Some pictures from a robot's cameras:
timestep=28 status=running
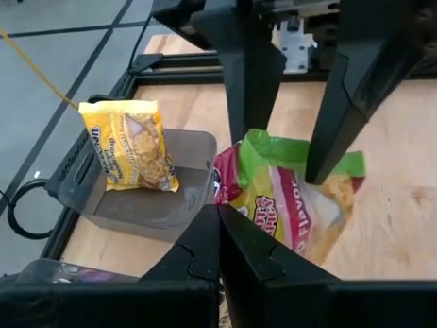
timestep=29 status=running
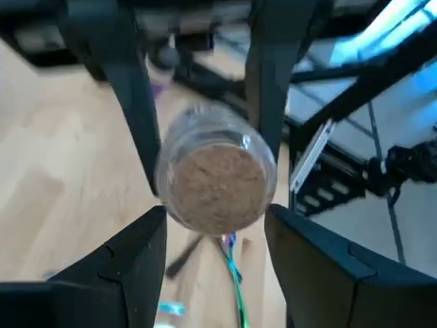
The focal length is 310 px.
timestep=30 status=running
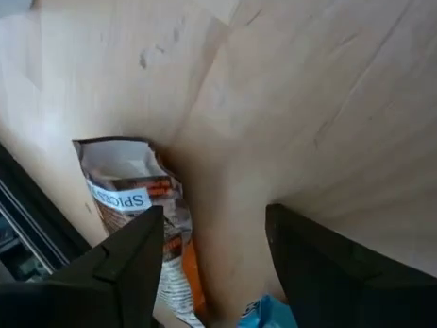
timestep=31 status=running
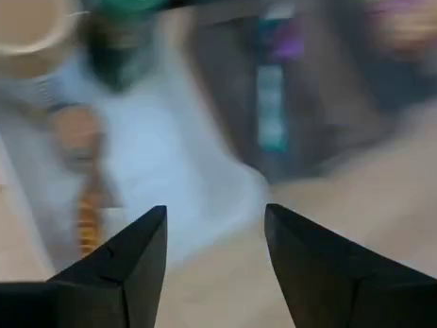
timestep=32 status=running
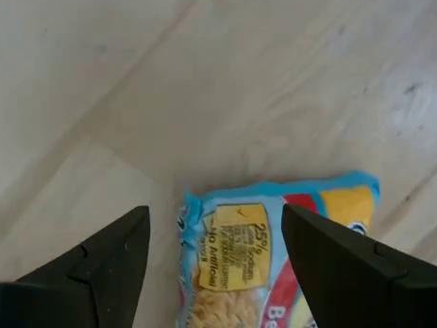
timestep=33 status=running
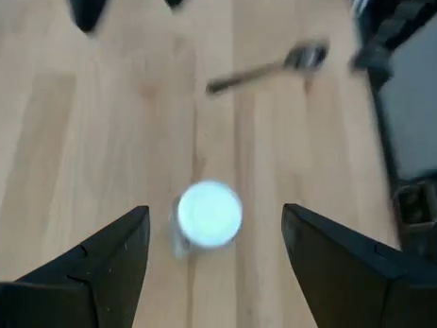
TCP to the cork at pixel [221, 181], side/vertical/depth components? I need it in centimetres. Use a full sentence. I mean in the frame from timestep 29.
Relative to the jaws and in their own frame, the cork at pixel [221, 181] is 0.1 cm to the right, 1.9 cm up and 1.3 cm back.
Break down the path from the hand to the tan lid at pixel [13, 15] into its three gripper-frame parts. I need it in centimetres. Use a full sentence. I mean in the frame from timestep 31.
Relative to the jaws and in their own frame, the tan lid at pixel [13, 15] is 9.4 cm to the left, 7.2 cm up and 6.7 cm forward.
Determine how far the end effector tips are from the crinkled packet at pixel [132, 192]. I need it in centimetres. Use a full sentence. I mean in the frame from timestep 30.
The crinkled packet at pixel [132, 192] is located 3.6 cm from the end effector's fingertips.
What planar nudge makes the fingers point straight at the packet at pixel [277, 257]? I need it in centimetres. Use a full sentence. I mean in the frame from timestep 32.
In its own frame, the gripper should go toward the packet at pixel [277, 257] by 3.2 cm to the right and 3.5 cm down.
